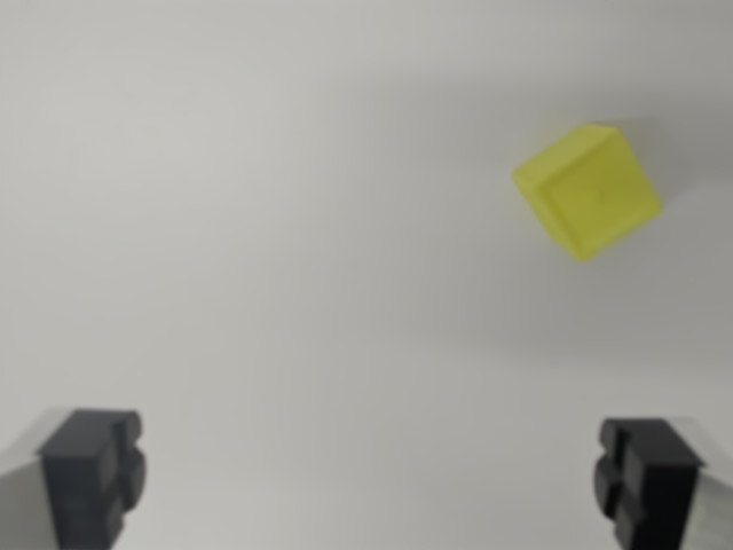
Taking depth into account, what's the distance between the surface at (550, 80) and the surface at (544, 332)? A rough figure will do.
roughly 17 centimeters
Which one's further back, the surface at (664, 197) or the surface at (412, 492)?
The farther one is the surface at (412, 492).
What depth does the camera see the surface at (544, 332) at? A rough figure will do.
Its depth is about 40 centimeters.
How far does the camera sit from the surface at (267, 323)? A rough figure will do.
About 41 centimeters from the camera.
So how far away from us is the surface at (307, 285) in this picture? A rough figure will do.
It's about 40 centimeters away.
